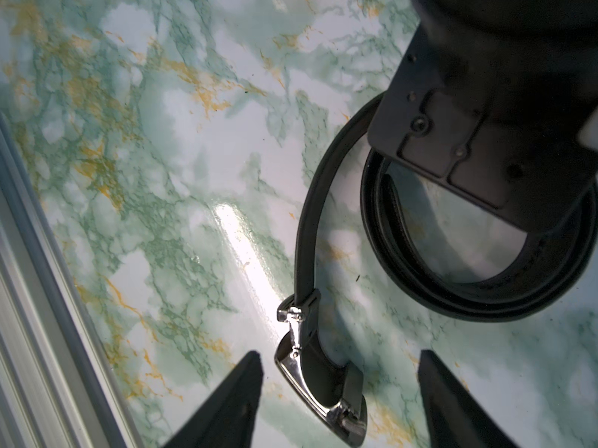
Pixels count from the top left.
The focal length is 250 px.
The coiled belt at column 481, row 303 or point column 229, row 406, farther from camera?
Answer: the coiled belt at column 481, row 303
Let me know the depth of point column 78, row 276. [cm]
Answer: about 22.4 cm
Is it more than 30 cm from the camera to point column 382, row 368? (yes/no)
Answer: no
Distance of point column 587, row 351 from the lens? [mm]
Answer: about 137 mm
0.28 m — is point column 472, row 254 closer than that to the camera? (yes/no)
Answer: yes
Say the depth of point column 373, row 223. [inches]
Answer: about 5.5 in
